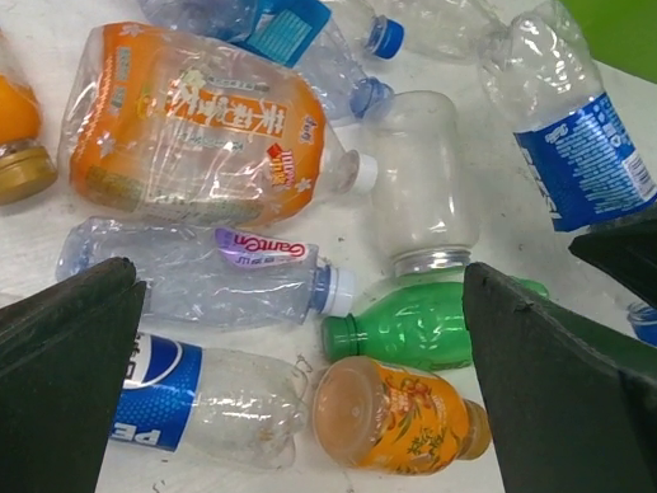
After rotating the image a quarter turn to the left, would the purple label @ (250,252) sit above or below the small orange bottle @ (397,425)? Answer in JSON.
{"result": "below"}

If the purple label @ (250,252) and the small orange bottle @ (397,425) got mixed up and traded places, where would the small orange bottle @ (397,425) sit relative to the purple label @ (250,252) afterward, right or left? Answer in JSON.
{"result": "left"}

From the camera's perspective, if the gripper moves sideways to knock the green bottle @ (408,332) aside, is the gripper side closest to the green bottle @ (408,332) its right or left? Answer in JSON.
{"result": "right"}

